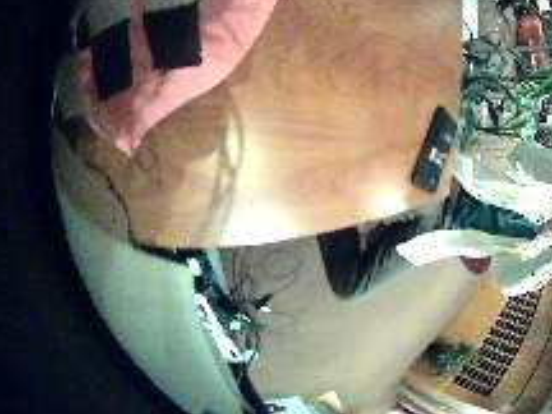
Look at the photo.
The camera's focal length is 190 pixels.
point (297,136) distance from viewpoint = 0.20 metres
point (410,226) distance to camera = 0.62 metres
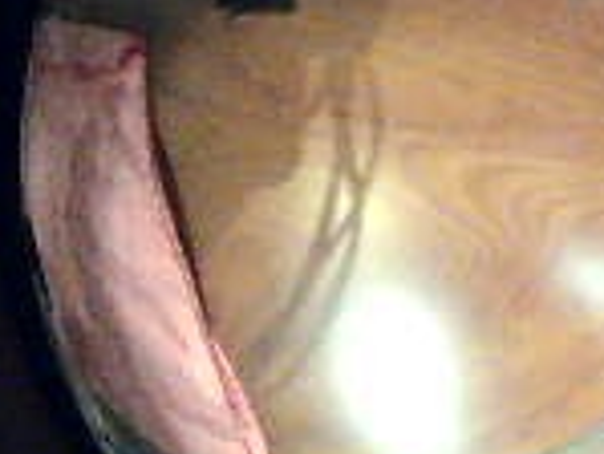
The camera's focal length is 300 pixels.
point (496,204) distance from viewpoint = 0.16 metres
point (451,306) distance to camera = 0.18 metres
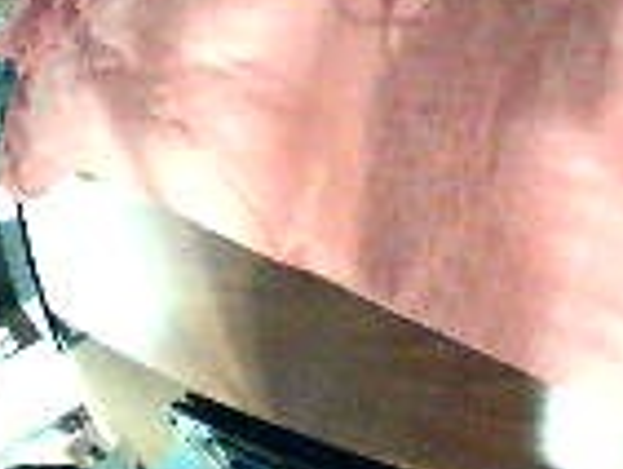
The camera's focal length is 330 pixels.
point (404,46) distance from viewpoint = 0.11 metres
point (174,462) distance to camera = 0.41 metres
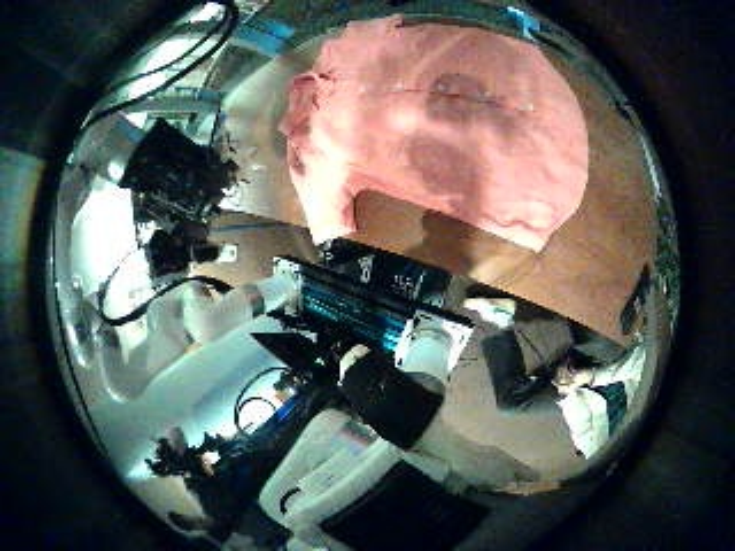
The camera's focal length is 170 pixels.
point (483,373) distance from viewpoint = 0.95 metres
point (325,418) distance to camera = 0.18 metres
